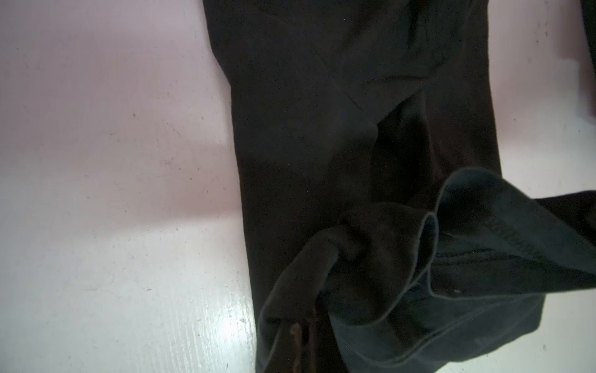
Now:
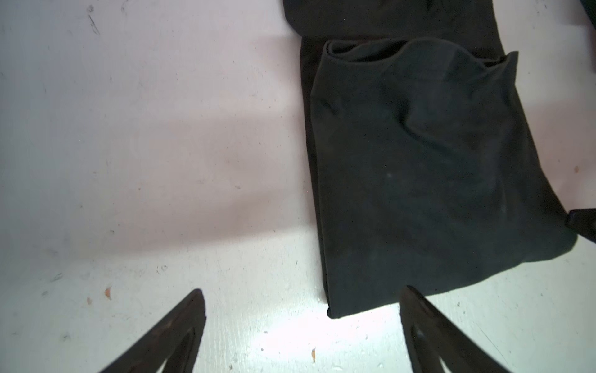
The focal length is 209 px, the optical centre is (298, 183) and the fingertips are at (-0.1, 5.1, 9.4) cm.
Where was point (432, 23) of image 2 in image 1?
[410, 68]
